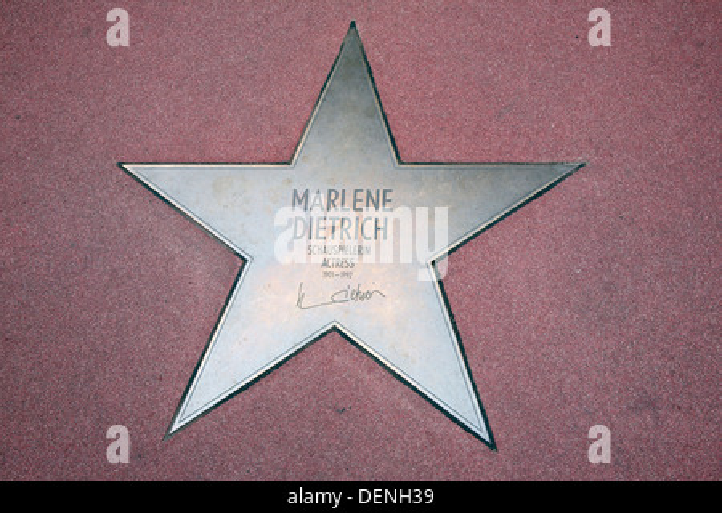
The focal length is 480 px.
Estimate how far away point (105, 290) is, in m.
0.918
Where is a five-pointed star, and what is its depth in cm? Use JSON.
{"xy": [300, 287], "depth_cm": 86.4}
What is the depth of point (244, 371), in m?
0.852
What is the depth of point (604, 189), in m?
0.906
